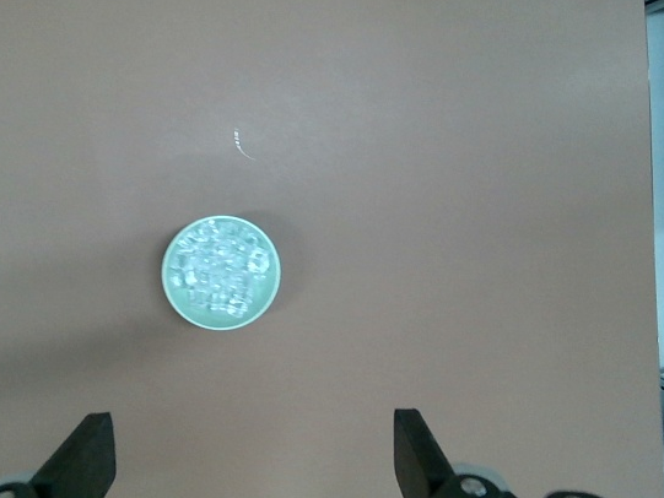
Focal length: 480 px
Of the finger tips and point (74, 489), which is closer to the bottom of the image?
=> point (74, 489)
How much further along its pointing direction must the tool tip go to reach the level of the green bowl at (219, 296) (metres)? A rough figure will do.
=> ~0.41 m
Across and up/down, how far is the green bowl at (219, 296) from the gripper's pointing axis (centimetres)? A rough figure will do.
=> left by 7 cm / down by 5 cm
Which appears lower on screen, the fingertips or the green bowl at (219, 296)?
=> the fingertips
